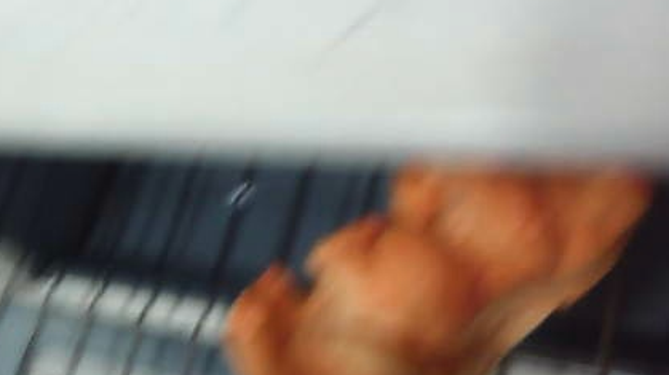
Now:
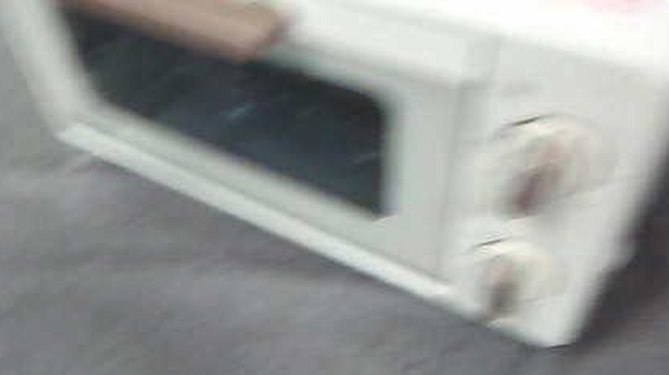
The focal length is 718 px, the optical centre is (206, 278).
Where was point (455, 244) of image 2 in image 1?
out of view
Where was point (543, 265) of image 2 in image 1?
out of view
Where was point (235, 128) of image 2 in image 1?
hidden
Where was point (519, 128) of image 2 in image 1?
out of view
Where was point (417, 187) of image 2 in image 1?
out of view
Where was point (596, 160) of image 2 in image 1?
out of view
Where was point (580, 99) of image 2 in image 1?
out of view
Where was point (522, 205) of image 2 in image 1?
out of view
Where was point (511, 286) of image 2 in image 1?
out of view
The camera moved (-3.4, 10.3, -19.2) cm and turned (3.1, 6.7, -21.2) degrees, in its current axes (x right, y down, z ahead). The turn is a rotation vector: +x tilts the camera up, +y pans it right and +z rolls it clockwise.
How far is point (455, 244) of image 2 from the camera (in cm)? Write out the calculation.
In image 1: out of view, so can't triangulate
Estimated depth ≈ 34.8 cm
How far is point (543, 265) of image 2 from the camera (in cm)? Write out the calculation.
In image 1: out of view, so can't triangulate
Estimated depth ≈ 31.9 cm
